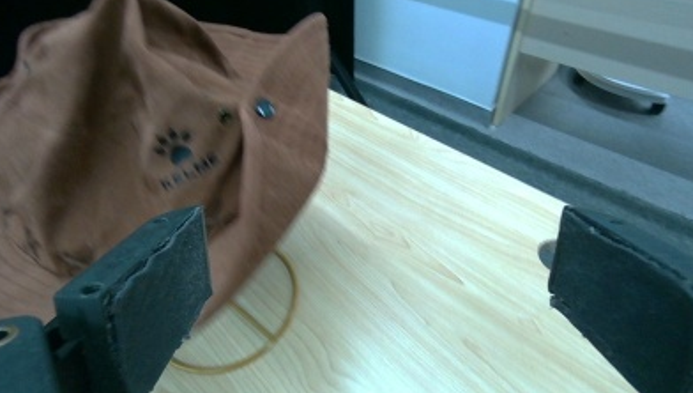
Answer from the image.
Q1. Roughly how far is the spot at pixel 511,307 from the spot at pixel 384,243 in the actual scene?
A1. roughly 150 mm

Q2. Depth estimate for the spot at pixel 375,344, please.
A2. 368 mm, roughly.

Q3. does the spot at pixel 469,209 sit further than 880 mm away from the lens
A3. no

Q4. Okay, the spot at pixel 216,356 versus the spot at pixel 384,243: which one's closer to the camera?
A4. It's the spot at pixel 216,356.

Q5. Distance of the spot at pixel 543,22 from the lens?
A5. Approximately 1258 mm.

